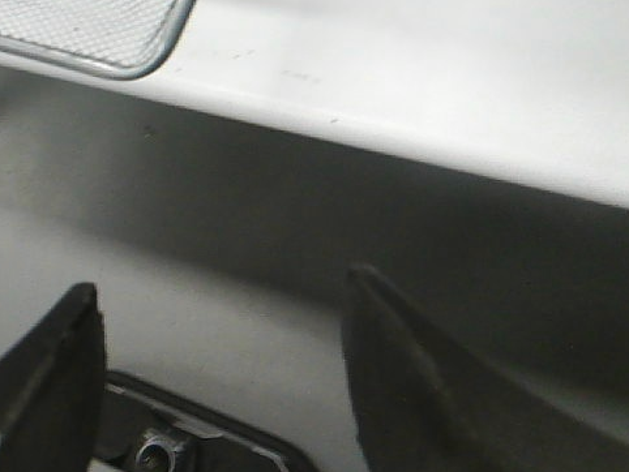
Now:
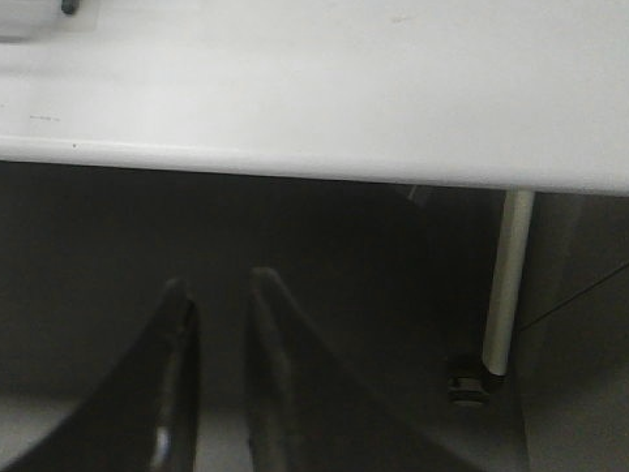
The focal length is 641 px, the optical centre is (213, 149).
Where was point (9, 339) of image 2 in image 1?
[211, 216]
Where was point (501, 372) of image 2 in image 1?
out of view
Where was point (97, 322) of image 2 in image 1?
[299, 217]
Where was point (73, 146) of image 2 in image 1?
[336, 120]
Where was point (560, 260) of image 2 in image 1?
out of view
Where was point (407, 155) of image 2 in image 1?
out of view
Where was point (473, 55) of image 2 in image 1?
out of view
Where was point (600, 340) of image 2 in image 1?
out of view
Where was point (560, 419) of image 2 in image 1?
out of view
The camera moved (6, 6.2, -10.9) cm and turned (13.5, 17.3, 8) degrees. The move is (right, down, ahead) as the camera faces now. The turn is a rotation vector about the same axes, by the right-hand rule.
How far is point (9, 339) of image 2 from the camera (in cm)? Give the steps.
Same point in image 1: (211, 216)
Lens distortion: small
With the camera's turn undone = (211, 216) rotated by (-13.5, -17.3, -8) degrees = (27, 398)
Disparity in y = 398 − 339 = 59 px
Pixels from centre = 398 − 149 = 249 px
Depth = (focal length × move down − pixels from centre × move ahead) ÷ disparity = (641 × 6.2 − 249 × (-10.9)) ÷ 59 = (3974.2 − (-2714.1)) ÷ 59 = 6688.3 ÷ 59 = 113.4 cm
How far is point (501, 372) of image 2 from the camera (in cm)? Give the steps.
Same point in image 1: out of view, so can't triangulate
Estimated depth ≈ 95.3 cm
